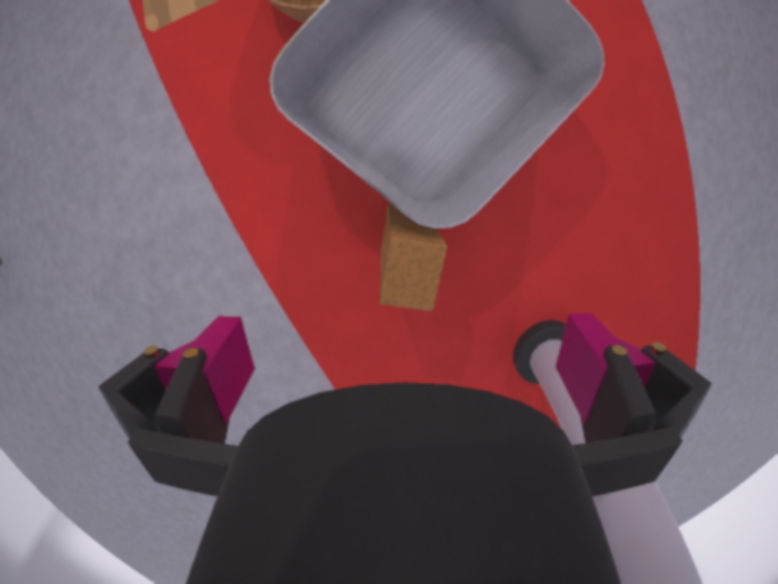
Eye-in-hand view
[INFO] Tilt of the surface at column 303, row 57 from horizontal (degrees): 90
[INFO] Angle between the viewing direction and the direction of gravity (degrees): 24
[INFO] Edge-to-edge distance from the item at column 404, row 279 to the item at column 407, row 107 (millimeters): 9
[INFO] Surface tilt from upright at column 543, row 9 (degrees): 0
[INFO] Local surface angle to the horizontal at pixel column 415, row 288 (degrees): 0
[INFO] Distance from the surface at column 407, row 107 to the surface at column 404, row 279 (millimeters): 189
